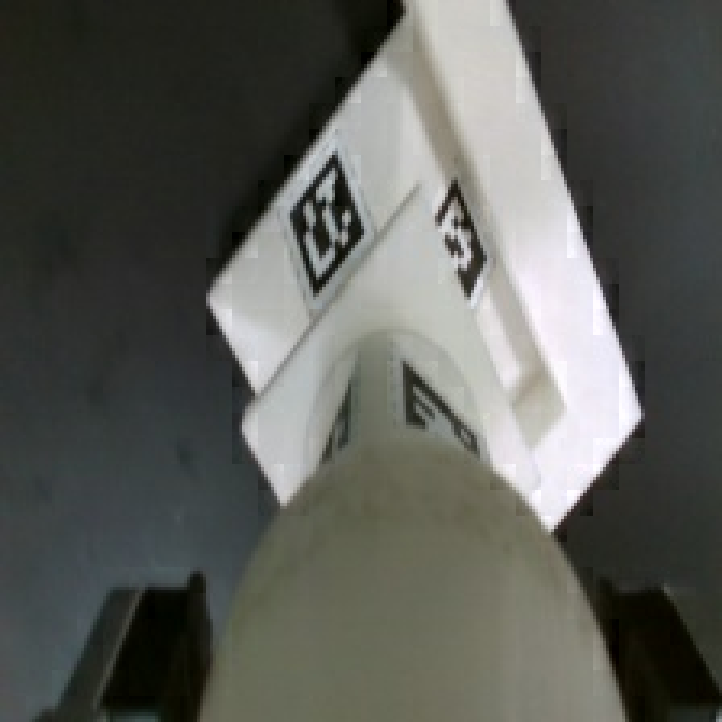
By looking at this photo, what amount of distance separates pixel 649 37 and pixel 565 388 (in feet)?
0.25

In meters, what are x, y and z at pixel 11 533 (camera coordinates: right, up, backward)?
(-0.139, -0.039, -0.200)

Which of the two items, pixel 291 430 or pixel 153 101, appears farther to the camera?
pixel 153 101

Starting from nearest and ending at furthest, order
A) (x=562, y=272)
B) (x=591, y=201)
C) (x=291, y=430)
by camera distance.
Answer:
(x=291, y=430) → (x=562, y=272) → (x=591, y=201)

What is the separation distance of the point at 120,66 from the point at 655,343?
0.680 ft

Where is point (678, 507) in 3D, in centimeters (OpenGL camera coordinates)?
(13.6, -3.7, -22.3)

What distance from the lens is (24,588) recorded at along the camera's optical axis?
20.5 cm

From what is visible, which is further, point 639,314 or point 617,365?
point 639,314

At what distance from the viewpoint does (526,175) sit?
0.16m

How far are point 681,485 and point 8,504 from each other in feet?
0.91

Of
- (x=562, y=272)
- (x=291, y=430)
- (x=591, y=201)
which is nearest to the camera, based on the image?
(x=291, y=430)

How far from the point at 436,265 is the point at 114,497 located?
145 millimetres

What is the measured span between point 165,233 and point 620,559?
0.667 ft

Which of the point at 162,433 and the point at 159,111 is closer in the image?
the point at 159,111

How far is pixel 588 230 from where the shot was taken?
0.635ft

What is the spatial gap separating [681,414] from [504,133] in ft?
0.39

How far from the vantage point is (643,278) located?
7.85 inches

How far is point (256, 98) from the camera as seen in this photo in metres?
0.17

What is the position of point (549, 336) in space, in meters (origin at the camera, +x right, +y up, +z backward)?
(0.061, 0.003, -0.170)

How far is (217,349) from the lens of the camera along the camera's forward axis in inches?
7.54

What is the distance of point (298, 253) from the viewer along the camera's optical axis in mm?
171

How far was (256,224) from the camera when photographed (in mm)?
178

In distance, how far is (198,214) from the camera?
0.594 ft
